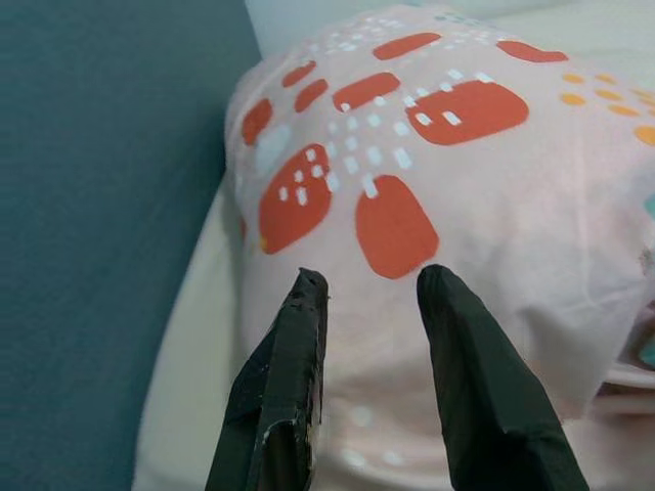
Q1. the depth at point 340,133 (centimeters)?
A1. Roughly 26.1 centimeters.

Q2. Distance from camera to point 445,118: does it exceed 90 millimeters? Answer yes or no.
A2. yes

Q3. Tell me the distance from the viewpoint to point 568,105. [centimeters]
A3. The depth is 20.9 centimeters.

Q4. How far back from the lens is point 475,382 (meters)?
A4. Its depth is about 0.069 meters.

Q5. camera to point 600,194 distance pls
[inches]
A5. The depth is 6.8 inches.

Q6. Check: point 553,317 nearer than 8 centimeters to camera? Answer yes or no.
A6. no

